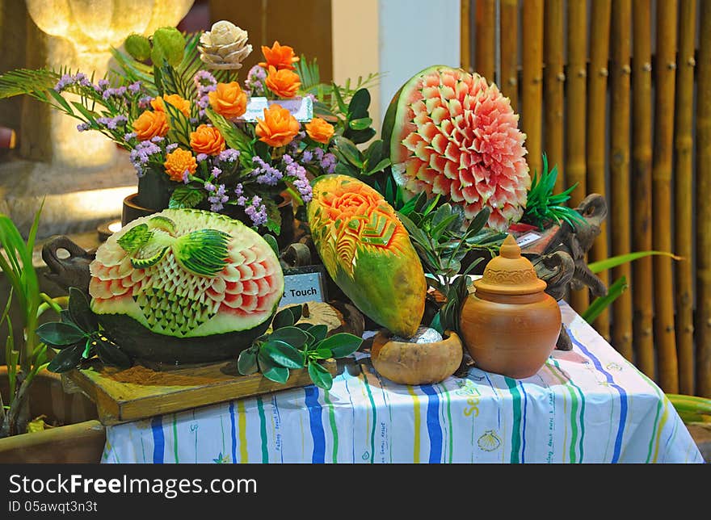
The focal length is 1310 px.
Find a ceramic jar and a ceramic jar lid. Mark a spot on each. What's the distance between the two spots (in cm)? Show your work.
Ceramic jar: pixel (510, 317), depth ≈ 178.2 cm
Ceramic jar lid: pixel (510, 273), depth ≈ 179.5 cm
Offset across the image ≈ 6.0 cm
Depth offset = 179.5 - 178.2 = 1.3 cm
Total distance = √(offset across the image² + depth offset²) = √(6.0² + 1.3²) = 6.1 cm
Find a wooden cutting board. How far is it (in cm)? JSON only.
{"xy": [171, 388], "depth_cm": 169.6}
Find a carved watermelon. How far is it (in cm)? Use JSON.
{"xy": [186, 287], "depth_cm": 170.3}
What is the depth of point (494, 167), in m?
2.06
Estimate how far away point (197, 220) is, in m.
1.75
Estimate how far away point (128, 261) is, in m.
1.72
